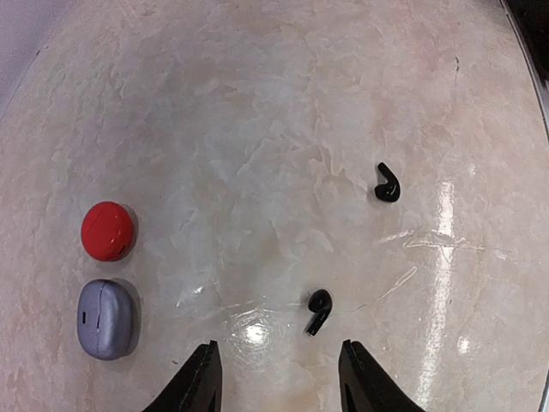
Operator: Under 10 cm from the camera, the closed grey case near (108, 306)? Yes or no?
Robot: no
Operator: what is distance of the spot at (319, 360) to the camera
Use centimetres.
Robot: 18.4 cm
Operator: Estimate the distance between the camera and the spot at (93, 304). Use centimetres.
Robot: 19.0 cm
Operator: Give me the depth of the closed red case near (108, 231). Use centimetres.
Robot: 21.4 cm
Operator: Which would the camera see as farther away: the spot at (500, 336) or the spot at (526, 100)?
Robot: the spot at (526, 100)
Operator: The pale marbled table near (258, 129) vs the spot at (261, 329), which is nearer the lens?
Robot: the spot at (261, 329)
Operator: Please tell me the depth of the spot at (280, 196) as seen from the camera. Use centimetres.
Robot: 22.1 cm
